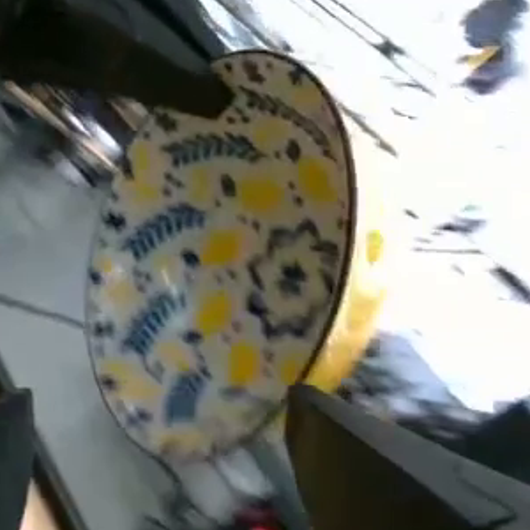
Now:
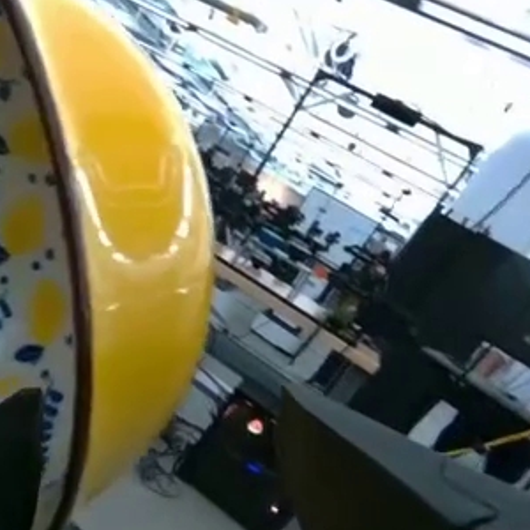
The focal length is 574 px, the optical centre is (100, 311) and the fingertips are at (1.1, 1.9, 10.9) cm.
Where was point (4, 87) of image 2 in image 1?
[255, 156]
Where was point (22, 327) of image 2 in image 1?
[191, 318]
